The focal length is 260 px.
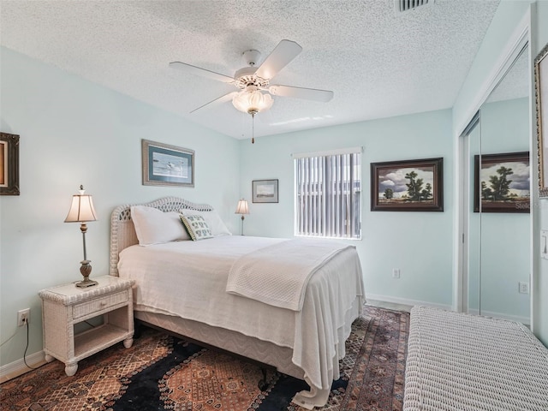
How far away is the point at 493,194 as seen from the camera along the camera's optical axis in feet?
5.58

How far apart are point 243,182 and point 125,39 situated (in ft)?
10.1

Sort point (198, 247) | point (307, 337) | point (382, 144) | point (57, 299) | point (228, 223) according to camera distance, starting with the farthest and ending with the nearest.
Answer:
point (228, 223), point (382, 144), point (198, 247), point (57, 299), point (307, 337)

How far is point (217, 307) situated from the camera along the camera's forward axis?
2021 millimetres

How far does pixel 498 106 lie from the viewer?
1.56m

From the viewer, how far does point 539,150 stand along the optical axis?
1002 mm

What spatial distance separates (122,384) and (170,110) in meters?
2.97

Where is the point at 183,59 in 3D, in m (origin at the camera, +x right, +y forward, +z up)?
(-0.75, 2.14, 1.21)

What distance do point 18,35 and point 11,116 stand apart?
606mm

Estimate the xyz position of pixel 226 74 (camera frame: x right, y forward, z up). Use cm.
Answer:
(-43, 235, 120)

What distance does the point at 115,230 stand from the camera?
2.71 m

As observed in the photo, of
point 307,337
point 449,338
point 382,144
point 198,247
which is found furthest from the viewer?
point 382,144

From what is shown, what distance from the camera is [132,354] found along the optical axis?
7.53 ft

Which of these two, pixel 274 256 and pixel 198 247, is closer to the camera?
pixel 274 256

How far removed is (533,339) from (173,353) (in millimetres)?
2466

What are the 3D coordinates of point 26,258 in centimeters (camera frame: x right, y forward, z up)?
(-205, 214, -44)

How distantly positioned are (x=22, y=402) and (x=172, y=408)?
1.04 m

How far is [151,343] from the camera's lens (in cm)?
249

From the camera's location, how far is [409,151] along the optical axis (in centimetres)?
348

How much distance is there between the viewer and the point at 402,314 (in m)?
3.12

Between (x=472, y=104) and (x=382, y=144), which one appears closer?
(x=472, y=104)

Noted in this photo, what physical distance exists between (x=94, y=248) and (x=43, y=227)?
49 centimetres

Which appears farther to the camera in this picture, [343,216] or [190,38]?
[343,216]
